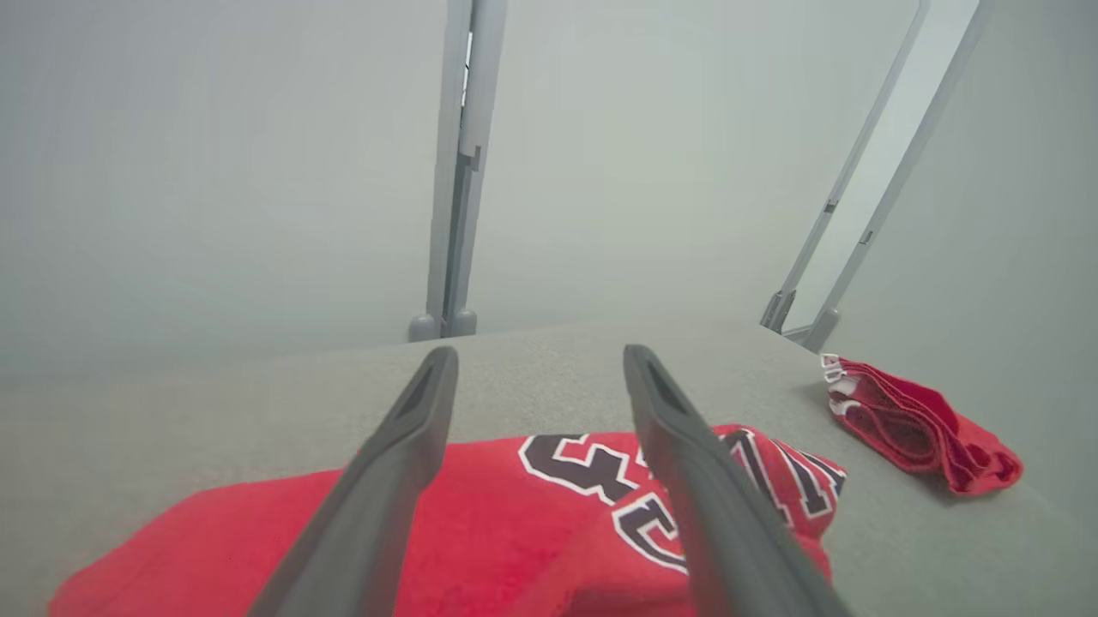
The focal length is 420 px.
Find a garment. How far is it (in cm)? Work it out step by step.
Pixel: (894, 412)
Endpoints: (889, 459), (939, 392)
Span in pixels = sqrt((939 - 889)^2 + (459 - 392)^2) = 84 px
Real span: about 6.9 cm
Distance = focal length * real span / span in pixels = 420 * 6.9 / 84 = 34.5 cm
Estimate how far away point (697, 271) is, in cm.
97.4
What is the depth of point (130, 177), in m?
0.410
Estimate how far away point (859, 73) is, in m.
0.895
